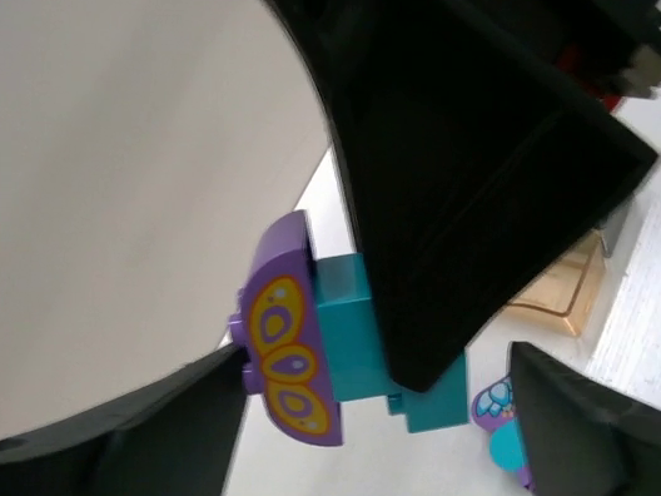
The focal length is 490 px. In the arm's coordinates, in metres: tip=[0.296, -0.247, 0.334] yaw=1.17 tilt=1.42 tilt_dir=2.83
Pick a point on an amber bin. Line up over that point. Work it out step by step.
Amber bin: at (560, 301)
Where the gripper would land: (376, 352)
Gap right in the image: about 0.009 m
Gap up in the image: about 0.161 m
Image right, in the arm's axes = (cos(yaw), sin(yaw)) = (cos(1.17), sin(1.17)) = (0.390, 0.921)
Image up, in the arm's axes = (-sin(yaw), cos(yaw)) = (-0.921, 0.390)
Move = gap right * image right + gap up * image up = 0.009 * (0.390, 0.921) + 0.161 * (-0.921, 0.390) = (-0.145, 0.071) m
Goal = tip + move = (0.296, -0.247) + (-0.145, 0.071) = (0.151, -0.176) m
Distance to move = sqrt((-0.145)^2 + 0.071^2) = 0.161 m
Lined up before moving (within 0.02 m)? 0.161 >= 0.02, so no
